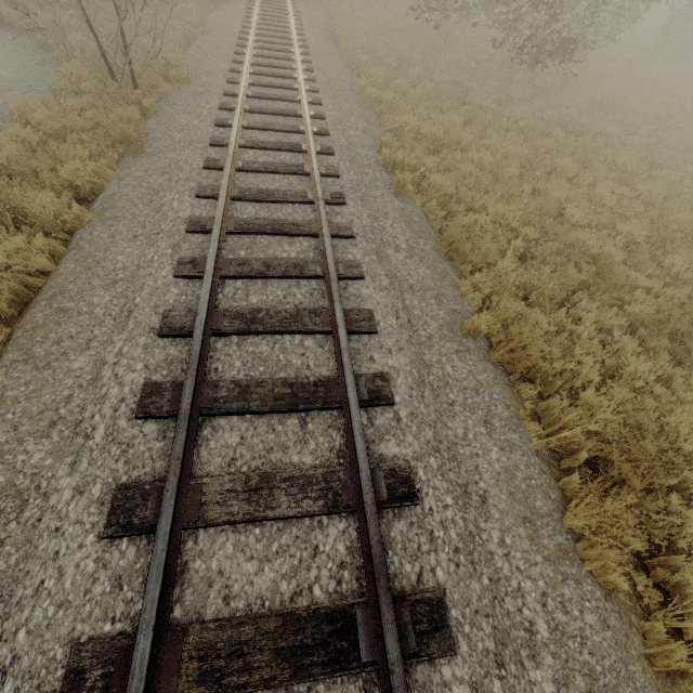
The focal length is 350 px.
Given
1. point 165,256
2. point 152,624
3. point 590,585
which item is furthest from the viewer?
point 165,256

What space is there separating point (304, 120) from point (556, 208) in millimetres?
6170

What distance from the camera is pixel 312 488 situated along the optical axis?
2975 mm

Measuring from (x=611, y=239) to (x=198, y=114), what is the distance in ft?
31.2

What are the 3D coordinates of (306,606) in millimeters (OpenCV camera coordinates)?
(-281, 1854, 2467)

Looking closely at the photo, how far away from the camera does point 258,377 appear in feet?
12.0

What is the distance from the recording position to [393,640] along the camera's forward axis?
7.45ft

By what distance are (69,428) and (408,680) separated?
11.4 feet

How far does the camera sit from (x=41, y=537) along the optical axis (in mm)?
2666

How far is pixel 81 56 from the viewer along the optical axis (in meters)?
10.9

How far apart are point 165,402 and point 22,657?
1.85 meters

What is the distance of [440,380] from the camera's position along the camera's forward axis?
413 centimetres

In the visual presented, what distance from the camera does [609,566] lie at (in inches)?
121

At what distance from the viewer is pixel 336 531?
2844 millimetres

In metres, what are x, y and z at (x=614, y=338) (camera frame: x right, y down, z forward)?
(4.13, -0.13, 5.34)

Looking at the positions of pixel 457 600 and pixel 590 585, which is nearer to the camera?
pixel 457 600

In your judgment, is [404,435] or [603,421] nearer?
[404,435]

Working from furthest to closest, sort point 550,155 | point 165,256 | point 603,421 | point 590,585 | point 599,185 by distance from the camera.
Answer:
point 550,155 > point 599,185 > point 165,256 > point 603,421 > point 590,585

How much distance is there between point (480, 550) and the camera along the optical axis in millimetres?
2982

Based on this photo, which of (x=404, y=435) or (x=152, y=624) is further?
(x=404, y=435)

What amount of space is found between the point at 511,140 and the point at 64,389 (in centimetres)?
1222

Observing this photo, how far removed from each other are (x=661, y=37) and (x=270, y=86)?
102 ft

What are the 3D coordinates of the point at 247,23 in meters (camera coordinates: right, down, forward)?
(-4.05, -13.23, 14.18)
